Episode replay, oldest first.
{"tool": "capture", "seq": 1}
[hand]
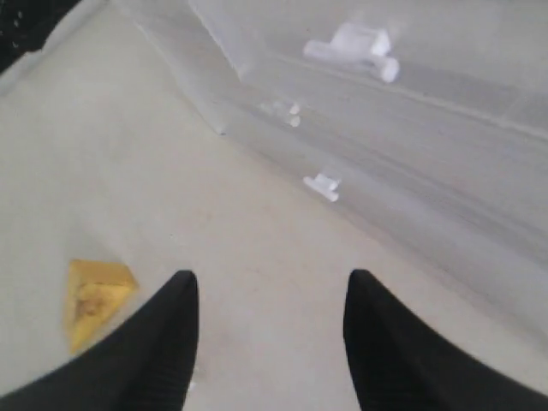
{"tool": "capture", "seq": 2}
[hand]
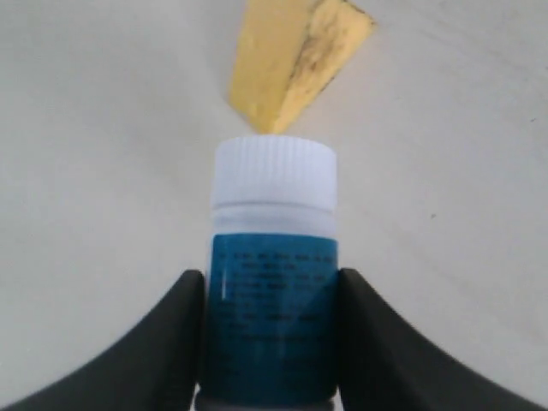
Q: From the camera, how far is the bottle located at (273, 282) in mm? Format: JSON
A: {"result_mm": 93}
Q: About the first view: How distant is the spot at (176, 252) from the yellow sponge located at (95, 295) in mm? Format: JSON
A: {"result_mm": 69}
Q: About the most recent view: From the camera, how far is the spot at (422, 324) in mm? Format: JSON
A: {"result_mm": 159}
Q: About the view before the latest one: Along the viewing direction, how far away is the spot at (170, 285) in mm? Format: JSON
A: {"result_mm": 104}
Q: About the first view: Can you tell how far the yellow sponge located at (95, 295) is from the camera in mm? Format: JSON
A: {"result_mm": 332}
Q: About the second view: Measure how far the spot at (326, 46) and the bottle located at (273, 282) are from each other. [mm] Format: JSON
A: {"result_mm": 118}
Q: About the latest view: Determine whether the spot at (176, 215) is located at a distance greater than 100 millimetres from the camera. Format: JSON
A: {"result": true}
